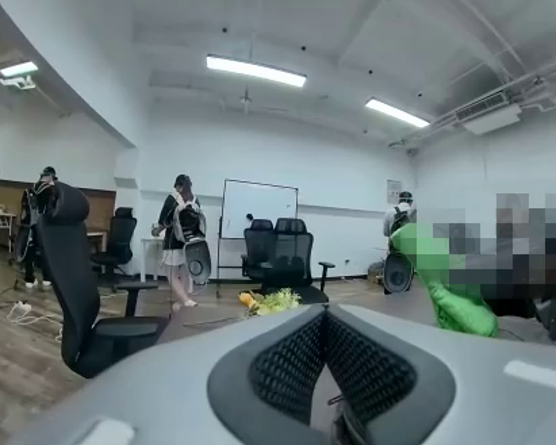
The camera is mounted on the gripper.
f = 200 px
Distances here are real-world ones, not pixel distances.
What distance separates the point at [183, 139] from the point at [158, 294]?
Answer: 2.39 meters.
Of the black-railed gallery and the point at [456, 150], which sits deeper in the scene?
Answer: Can't see any black-railed gallery.
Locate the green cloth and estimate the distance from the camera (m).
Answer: [455, 292], 0.15 meters
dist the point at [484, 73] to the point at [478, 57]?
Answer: 0.38 meters.
